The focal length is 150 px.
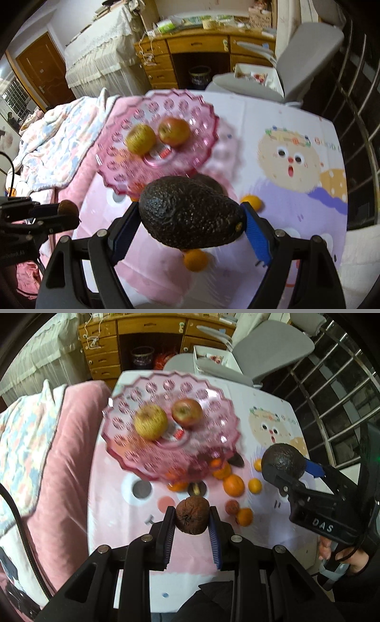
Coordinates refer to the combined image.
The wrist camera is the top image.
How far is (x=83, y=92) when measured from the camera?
1.497 m

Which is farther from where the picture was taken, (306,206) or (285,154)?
(285,154)

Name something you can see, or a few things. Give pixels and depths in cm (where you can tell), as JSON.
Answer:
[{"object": "dish", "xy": [114, 171], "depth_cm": 27.9}, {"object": "brown fruit", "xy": [67, 208]}, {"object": "dark avocado", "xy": [190, 214], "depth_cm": 9.2}]

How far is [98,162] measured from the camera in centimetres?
27.2

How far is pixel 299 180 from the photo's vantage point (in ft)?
0.799

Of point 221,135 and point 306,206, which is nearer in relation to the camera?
point 306,206

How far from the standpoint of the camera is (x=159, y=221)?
0.092 metres

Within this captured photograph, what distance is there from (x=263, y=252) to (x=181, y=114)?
33.3 centimetres

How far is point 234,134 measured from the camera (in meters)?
0.324

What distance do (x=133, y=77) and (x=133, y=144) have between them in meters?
1.312

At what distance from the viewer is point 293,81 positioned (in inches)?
14.59

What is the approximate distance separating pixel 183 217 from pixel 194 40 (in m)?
1.175

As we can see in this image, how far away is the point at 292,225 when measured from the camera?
0.208 m

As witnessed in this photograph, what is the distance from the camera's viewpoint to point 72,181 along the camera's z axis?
20.65 inches

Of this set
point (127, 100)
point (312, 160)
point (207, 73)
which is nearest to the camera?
point (312, 160)

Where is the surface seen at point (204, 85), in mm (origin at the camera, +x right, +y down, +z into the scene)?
(147, -806, 1348)

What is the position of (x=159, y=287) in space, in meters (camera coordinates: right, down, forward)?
(-0.059, 0.233, 0.197)

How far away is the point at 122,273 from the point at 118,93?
1.724 m
